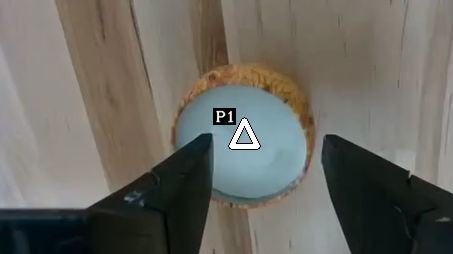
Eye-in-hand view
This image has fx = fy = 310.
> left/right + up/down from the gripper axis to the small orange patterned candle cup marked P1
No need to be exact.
0.01 m left and 0.00 m up.
